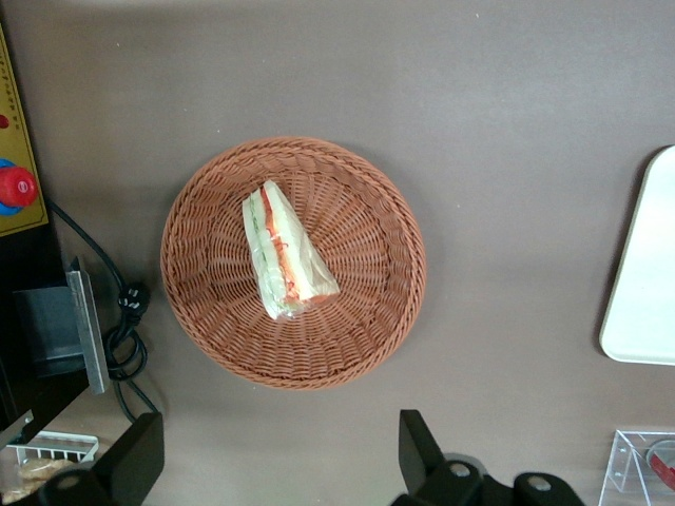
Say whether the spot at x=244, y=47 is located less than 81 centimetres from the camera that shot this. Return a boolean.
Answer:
true
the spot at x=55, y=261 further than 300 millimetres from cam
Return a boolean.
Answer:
true
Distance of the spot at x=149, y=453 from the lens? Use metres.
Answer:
0.132 metres
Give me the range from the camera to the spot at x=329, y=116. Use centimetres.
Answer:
45.3 centimetres
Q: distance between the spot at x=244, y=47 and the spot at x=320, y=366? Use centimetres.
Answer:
37.0 centimetres
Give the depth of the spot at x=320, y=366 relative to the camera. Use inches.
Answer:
19.4 inches
